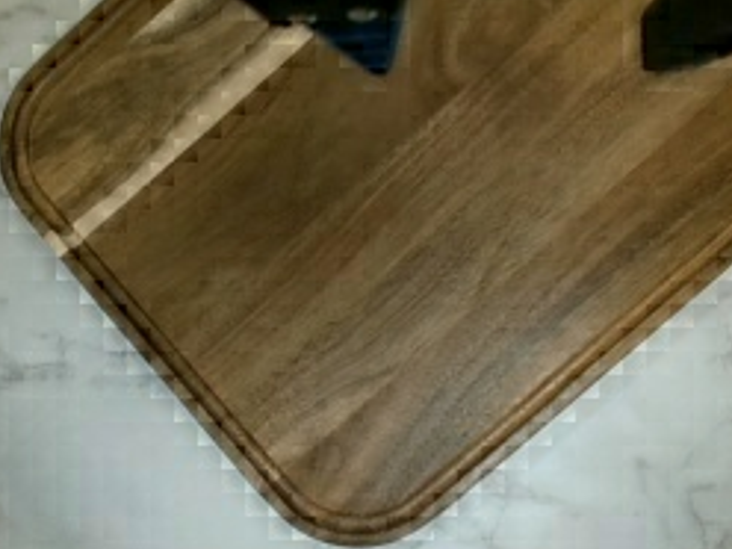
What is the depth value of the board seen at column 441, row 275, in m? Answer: 0.454 m, roughly.
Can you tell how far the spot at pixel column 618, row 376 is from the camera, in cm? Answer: Around 45.5 cm.
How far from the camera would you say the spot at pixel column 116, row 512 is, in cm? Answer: The camera is 46.5 cm from the spot at pixel column 116, row 512.
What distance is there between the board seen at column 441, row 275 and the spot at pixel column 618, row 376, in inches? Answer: My estimate is 4.0 in.
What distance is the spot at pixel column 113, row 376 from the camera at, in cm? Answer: That's 47.2 cm.
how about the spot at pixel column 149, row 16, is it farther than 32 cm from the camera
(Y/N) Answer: Y
